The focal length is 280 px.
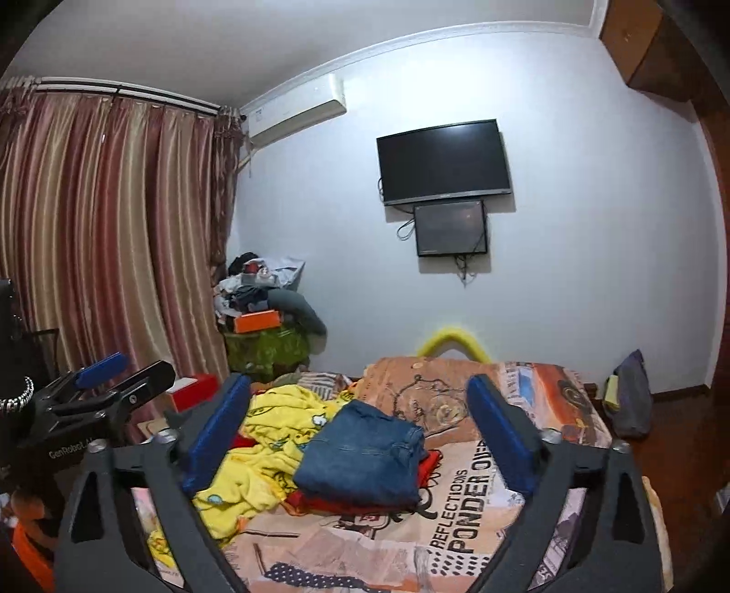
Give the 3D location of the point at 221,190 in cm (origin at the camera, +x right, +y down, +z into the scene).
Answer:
(-107.3, -89.6, 195.2)

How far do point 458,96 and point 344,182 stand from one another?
0.93 m

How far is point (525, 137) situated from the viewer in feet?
3.77

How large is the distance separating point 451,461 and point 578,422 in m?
0.39

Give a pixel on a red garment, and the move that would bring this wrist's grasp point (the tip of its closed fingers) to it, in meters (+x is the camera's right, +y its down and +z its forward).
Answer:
(319, 502), offset (-0.071, 0.349, 0.312)

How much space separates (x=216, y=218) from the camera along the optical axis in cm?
195.7

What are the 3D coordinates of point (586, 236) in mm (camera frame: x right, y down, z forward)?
(1223, -348, 1099)

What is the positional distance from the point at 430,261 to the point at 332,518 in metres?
1.38

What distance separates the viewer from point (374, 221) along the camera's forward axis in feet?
5.44

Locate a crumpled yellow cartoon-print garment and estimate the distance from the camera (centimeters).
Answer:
[274,437], 64.0 centimeters

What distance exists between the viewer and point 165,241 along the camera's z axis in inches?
60.85

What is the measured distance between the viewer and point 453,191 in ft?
4.42

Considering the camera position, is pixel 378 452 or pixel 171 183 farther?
pixel 171 183

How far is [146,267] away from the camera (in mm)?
1423

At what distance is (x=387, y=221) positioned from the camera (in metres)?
1.62

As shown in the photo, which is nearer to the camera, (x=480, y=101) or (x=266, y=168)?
(x=480, y=101)

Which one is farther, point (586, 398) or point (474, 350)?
point (474, 350)

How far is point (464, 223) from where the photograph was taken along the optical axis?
1349 millimetres

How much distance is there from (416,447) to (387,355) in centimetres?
127.3

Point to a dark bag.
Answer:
[632, 397]
